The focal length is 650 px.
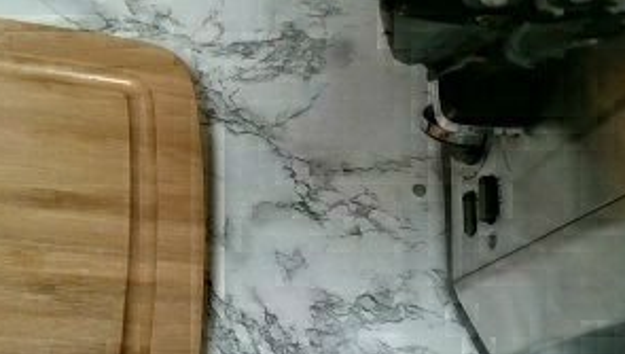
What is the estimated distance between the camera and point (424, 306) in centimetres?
26.2

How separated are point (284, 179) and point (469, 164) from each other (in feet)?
0.258

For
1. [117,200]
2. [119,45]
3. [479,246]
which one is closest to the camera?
[479,246]

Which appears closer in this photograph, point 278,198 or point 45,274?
point 45,274

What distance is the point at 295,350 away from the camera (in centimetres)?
24.9

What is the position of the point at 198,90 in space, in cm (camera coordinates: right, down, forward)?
(-4.8, -3.6, 27.9)

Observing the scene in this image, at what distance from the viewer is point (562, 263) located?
0.176 meters

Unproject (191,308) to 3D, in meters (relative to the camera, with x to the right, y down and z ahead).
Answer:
(-0.042, 0.046, 0.230)

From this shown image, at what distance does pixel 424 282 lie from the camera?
26.6 cm

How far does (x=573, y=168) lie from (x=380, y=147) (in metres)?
0.121

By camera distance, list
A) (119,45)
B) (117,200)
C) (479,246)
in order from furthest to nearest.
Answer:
(119,45)
(117,200)
(479,246)

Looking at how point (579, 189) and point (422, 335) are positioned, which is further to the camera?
point (422, 335)

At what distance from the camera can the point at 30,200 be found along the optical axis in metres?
0.234

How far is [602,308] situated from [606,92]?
0.185ft

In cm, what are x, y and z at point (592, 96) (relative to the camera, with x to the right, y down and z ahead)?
(7.0, -2.0, 16.2)

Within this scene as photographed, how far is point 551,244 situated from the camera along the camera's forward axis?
178 mm

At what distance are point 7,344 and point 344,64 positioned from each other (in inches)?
6.80

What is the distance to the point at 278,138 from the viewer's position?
0.911 feet

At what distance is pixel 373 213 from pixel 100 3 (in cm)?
14.6

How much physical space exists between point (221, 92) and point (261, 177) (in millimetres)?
41

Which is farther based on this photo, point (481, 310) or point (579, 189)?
point (481, 310)

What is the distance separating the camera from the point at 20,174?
236mm

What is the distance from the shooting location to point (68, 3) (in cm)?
28.3
